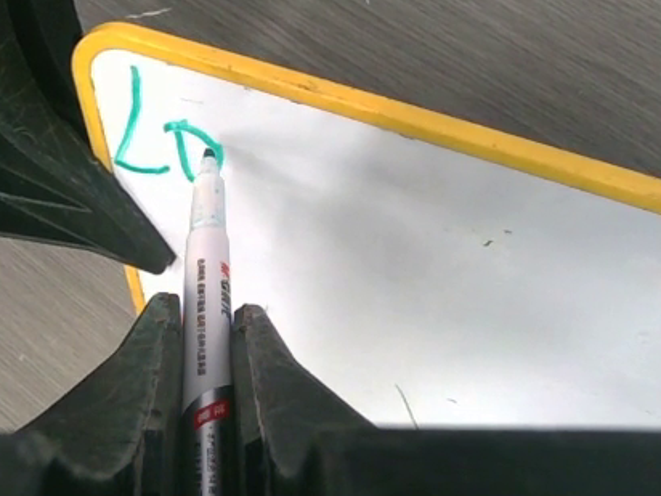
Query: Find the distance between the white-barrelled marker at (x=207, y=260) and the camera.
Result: Around 14.6 cm.
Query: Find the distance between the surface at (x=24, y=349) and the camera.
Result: Around 37.3 cm.
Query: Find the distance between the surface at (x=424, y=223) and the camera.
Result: Around 18.7 cm.
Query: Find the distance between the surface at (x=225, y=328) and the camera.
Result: Around 13.3 cm.
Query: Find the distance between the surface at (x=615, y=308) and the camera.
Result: Around 18.9 cm.
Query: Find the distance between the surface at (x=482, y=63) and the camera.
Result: Around 32.9 cm.
